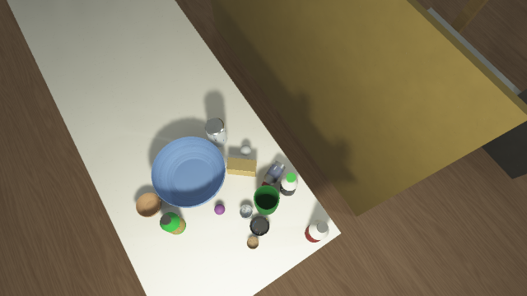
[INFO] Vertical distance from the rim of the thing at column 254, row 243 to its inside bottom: 1.9 cm
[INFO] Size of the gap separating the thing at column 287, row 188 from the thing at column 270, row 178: 1.8 cm
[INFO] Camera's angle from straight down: 21°
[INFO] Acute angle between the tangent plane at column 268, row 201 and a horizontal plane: 0°
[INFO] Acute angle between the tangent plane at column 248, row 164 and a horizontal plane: 0°
